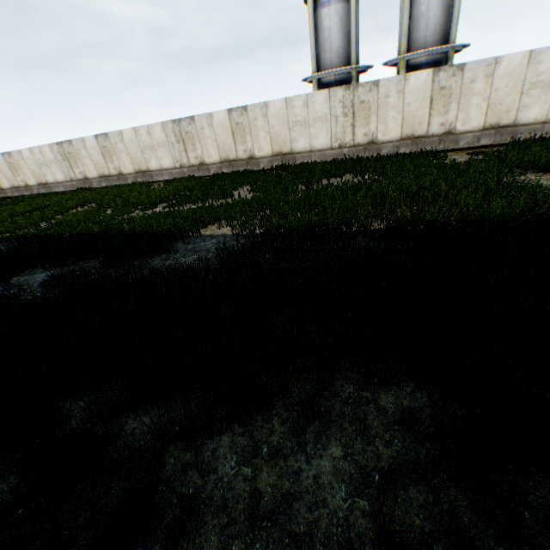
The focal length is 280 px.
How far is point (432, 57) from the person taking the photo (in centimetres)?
1739

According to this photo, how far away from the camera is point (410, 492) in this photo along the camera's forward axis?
217cm

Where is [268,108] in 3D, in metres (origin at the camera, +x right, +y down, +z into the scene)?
(-0.37, -9.65, 15.96)

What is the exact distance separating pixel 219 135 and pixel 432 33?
14423mm

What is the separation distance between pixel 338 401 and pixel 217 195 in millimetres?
10683

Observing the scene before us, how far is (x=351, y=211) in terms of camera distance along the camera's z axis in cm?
746

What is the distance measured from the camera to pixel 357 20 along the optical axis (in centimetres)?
1831

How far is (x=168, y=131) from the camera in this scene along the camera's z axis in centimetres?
1842

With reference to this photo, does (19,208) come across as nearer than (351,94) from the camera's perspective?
No

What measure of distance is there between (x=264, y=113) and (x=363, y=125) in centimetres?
576

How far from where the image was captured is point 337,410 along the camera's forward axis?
286 centimetres

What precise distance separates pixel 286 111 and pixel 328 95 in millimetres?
2439

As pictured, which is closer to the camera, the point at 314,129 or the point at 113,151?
the point at 314,129

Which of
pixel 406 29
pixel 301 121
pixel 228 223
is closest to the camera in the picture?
pixel 228 223

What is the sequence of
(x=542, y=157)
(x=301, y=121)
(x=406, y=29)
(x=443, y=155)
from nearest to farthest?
(x=542, y=157)
(x=443, y=155)
(x=301, y=121)
(x=406, y=29)

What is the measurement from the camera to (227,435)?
280cm

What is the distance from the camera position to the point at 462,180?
8.18 m

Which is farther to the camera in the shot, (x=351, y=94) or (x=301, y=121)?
(x=301, y=121)

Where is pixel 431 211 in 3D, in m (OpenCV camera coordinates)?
(3.78, -1.52, 6.63)

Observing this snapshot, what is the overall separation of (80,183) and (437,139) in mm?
26133

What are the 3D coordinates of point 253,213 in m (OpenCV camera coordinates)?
(-0.68, -2.00, 8.94)

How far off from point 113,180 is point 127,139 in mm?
3720

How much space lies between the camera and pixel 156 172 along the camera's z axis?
2020cm
